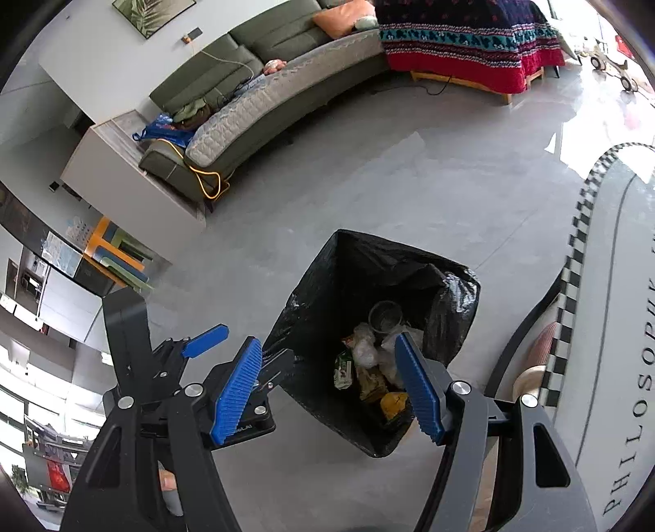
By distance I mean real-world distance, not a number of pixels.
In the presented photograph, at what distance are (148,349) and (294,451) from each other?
61.0 cm

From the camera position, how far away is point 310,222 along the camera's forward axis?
934 millimetres

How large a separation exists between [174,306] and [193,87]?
145.2 centimetres

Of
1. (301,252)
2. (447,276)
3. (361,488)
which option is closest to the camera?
(447,276)

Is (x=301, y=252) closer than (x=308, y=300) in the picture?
No

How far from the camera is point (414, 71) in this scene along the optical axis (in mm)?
1065

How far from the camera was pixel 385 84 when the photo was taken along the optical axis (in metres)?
1.283

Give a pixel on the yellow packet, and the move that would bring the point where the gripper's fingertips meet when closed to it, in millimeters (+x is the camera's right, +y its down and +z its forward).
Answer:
(393, 403), offset (132, 223, 328)

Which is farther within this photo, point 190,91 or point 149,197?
point 190,91

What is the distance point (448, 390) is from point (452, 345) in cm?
28.0

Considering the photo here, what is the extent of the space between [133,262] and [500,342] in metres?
1.916

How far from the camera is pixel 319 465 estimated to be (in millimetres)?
501

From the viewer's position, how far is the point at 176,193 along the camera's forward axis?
1176mm

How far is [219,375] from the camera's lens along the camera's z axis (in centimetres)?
8.4

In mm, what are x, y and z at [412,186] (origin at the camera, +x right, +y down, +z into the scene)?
(288, -313, 799)

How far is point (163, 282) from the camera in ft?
4.324

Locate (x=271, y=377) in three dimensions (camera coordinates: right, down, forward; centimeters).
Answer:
(-4.3, 7.5, 17.4)

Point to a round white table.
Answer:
[622, 327]

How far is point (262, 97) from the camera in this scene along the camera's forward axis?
101.2cm
